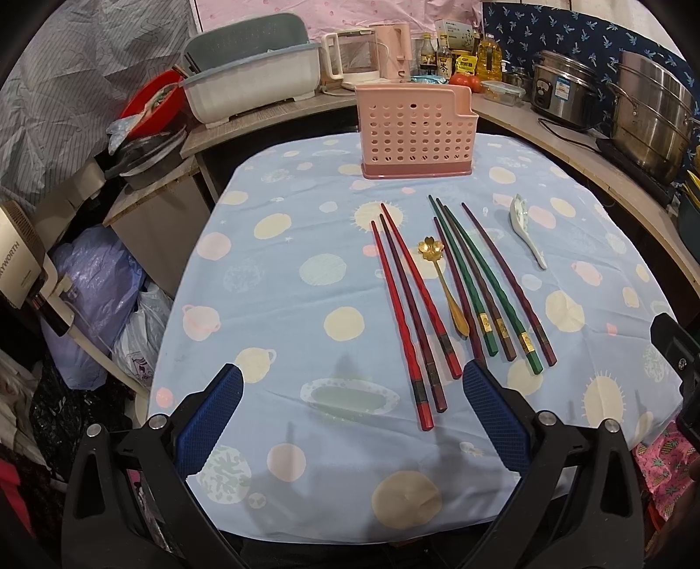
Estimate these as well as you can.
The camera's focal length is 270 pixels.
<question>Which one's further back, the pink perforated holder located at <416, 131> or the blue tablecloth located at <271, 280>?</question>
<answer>The pink perforated holder.</answer>
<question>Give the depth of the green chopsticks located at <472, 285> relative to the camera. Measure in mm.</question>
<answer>244 mm.</answer>
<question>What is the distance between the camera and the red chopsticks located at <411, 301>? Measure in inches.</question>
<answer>9.5 in.</answer>
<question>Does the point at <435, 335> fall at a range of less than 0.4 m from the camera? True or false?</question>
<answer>True.</answer>
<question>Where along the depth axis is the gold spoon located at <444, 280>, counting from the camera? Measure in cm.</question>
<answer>25.7 cm.</answer>
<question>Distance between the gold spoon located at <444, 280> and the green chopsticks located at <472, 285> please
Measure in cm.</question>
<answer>2.9 cm.</answer>
